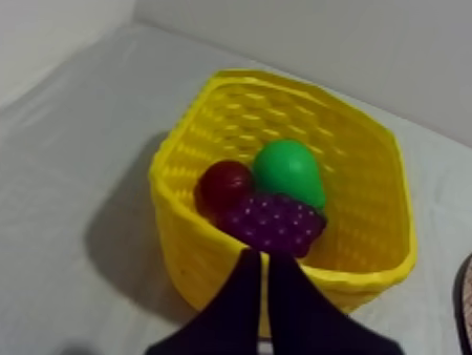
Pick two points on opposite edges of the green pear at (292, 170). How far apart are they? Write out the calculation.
Real span: about 6.7 cm
Edges: (256, 157), (322, 182)
Apparent span = sqrt((322 - 256)^2 + (182 - 157)^2) = 71 px
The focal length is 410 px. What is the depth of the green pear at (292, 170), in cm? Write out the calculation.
Distance = focal length * real span / apparent span = 410 * 6.7 / 71 = 38.7 cm
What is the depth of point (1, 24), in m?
0.360
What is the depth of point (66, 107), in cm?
44.1
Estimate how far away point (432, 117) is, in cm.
62.1
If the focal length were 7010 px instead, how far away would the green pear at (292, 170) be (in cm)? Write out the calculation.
Distance = focal length * real span / apparent span = 7010 * 6.7 / 71 = 661.5 cm
